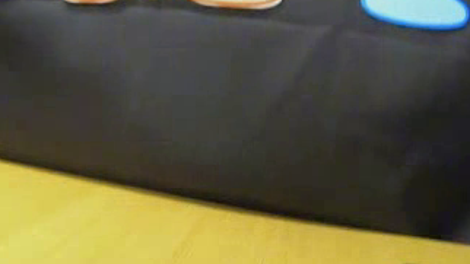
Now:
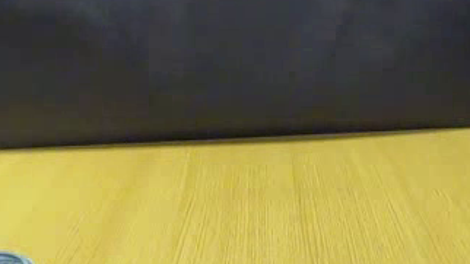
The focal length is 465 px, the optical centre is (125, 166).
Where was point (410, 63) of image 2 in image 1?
[334, 155]
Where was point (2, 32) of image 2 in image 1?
[3, 55]
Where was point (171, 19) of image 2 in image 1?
[132, 75]
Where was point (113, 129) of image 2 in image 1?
[63, 155]
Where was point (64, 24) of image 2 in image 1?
[51, 60]
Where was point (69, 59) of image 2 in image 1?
[46, 89]
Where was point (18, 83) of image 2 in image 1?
[2, 99]
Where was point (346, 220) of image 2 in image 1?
out of view
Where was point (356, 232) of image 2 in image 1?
out of view
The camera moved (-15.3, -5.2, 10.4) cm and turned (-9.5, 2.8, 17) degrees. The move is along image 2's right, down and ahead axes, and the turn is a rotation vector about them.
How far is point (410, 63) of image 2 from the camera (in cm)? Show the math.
In image 1: (334, 155)
Lens distortion: too large to triangulate
Depth by eye ≈ 56.4 cm
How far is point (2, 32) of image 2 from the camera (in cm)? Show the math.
In image 1: (3, 55)
Lens distortion: too large to triangulate
Depth by eye ≈ 64.4 cm
